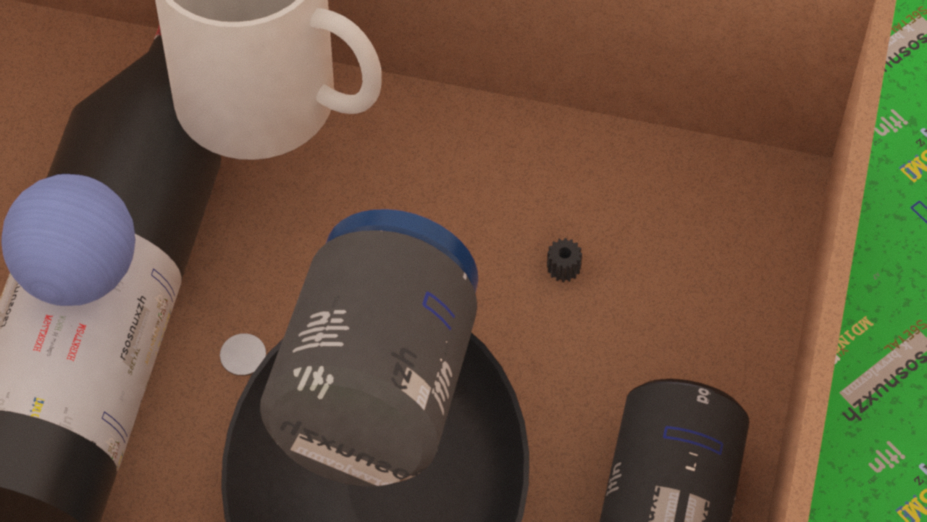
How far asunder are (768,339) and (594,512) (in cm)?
14.3

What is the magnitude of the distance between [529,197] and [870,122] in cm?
24.2

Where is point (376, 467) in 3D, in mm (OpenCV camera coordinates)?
(-41, 96, 1003)

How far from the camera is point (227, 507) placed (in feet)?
3.680

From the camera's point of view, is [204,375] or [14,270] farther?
[204,375]

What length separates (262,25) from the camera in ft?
3.490

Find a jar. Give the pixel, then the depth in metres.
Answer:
(374, 349), 0.973 metres

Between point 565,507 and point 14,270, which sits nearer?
point 14,270

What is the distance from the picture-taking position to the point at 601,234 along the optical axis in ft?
4.021

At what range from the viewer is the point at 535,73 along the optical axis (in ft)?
4.081

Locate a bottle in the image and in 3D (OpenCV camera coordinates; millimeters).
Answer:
(115, 336), at (-180, 39, 1113)

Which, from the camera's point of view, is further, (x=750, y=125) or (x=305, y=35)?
(x=750, y=125)

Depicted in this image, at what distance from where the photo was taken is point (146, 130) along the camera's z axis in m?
1.161

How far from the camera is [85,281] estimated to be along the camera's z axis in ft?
3.495

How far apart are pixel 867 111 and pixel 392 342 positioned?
0.273 metres

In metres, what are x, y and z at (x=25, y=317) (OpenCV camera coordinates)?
(-0.226, 0.029, 1.108)

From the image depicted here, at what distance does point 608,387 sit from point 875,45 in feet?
0.784

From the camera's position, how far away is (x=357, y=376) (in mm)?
964

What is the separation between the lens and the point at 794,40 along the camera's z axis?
115.7 cm
